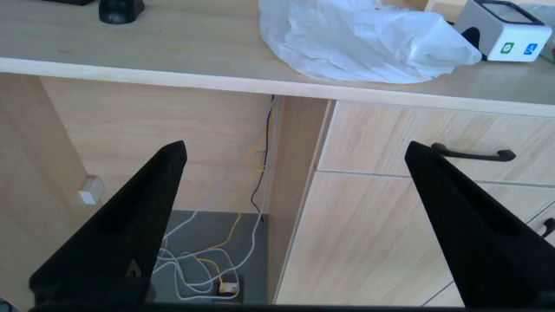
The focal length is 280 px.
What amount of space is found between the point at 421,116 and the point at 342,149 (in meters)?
0.109

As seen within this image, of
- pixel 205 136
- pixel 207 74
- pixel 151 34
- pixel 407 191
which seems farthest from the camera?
pixel 205 136

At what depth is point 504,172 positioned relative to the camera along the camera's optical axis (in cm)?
43.8

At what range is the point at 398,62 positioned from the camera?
30.6 cm

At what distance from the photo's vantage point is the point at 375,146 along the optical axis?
39.7 cm

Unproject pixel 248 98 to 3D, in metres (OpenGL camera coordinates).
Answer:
(-0.079, 0.183, -0.845)

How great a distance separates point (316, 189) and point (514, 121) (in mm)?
283

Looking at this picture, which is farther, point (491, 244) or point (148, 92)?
point (148, 92)

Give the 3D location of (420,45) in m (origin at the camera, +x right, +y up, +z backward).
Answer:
(0.146, 0.115, -0.284)

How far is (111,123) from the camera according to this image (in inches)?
35.49

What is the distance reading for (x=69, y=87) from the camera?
808 mm

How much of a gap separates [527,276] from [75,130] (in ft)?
3.660

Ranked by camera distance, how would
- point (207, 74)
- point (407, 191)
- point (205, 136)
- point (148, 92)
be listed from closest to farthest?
point (207, 74) → point (407, 191) → point (148, 92) → point (205, 136)

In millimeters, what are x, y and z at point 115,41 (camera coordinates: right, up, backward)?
(-208, 155, -369)

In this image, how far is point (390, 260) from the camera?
633 mm

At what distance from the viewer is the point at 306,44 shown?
1.070ft

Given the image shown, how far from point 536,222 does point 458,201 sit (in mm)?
634

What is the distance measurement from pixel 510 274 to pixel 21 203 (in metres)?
1.063

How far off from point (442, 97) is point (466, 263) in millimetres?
310

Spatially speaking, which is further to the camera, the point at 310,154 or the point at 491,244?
the point at 310,154

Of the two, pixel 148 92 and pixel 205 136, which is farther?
pixel 205 136

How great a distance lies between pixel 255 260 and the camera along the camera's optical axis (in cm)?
111.9

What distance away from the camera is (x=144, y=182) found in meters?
0.097
